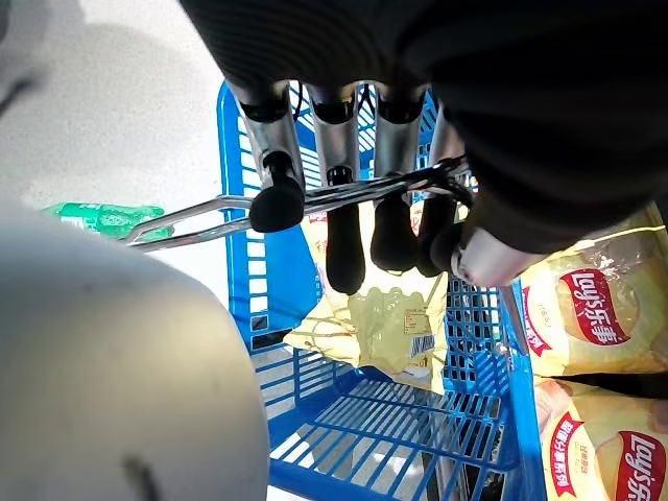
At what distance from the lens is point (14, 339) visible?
85 millimetres

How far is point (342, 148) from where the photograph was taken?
13.2 cm

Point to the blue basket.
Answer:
(365, 419)

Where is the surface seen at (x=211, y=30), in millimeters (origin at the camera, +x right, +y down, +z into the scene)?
(-27, -49, 67)

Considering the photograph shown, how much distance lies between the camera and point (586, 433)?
1.316 feet

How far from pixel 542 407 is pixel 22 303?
1.810 ft

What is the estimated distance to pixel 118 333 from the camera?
0.353 feet

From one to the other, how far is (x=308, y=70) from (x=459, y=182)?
7.4 cm

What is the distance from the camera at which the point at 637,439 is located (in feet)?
1.198

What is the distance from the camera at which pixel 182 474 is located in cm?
11.0

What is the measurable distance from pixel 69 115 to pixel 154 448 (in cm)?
77.4

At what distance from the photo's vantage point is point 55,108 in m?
0.613

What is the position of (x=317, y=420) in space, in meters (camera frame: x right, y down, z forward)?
(-0.027, 0.173, 0.375)

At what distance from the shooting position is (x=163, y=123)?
687 millimetres

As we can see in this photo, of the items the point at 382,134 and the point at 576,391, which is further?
the point at 576,391

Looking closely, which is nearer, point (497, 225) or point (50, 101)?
point (497, 225)

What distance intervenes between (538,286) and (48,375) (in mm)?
493

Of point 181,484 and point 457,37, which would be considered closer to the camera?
point 457,37
